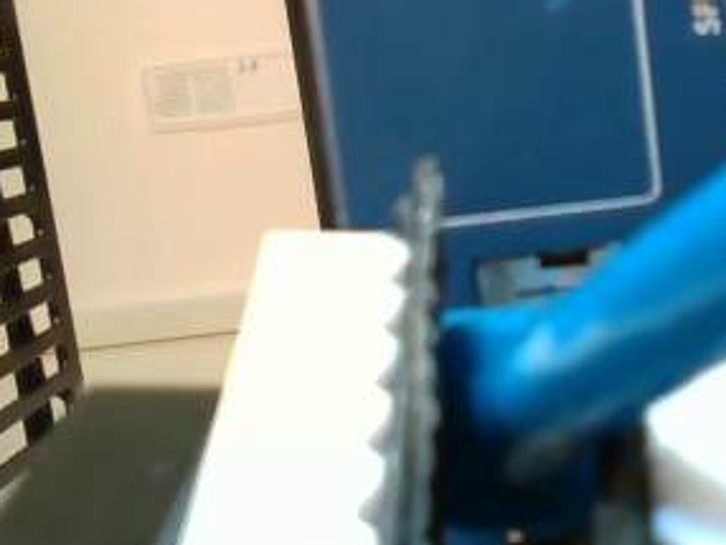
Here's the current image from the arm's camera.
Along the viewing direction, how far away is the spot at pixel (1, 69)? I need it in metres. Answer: 0.524 m
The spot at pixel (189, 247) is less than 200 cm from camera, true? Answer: no
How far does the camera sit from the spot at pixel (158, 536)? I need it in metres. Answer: 0.080 m
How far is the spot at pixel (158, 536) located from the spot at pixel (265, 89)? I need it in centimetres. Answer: 301.4 cm
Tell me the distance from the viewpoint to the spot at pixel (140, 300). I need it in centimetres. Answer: 314.3 cm
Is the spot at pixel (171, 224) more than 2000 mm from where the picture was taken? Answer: yes
